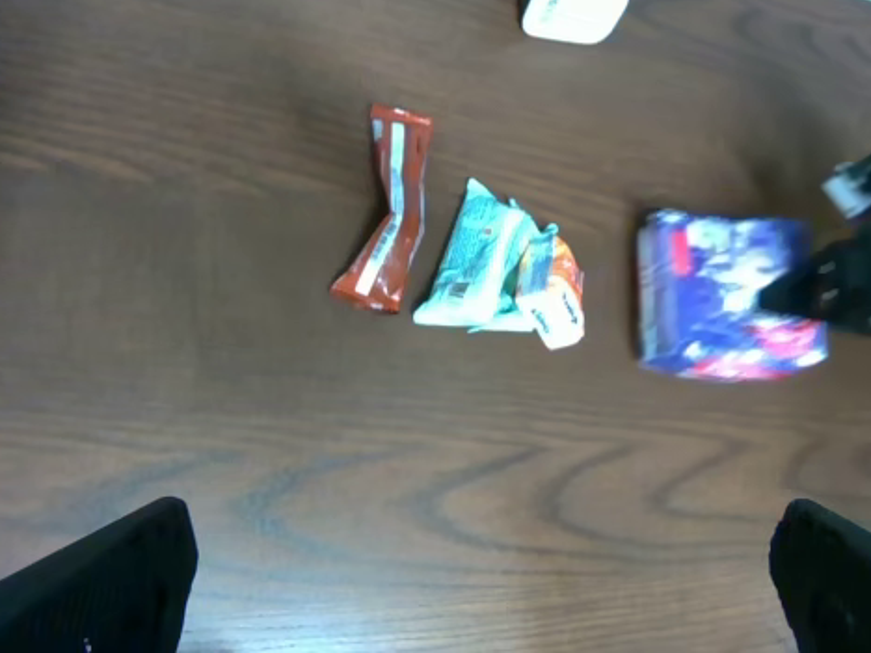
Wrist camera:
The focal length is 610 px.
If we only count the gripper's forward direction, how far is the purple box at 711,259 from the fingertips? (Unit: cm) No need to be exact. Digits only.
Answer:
38
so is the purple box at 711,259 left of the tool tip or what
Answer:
No
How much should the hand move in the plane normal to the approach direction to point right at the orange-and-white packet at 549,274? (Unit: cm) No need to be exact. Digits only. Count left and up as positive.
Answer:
(-5, -9)
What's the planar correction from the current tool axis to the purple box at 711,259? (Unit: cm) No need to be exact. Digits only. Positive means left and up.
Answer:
(-18, -10)
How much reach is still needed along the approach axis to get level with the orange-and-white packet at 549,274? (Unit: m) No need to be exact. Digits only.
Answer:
0.33
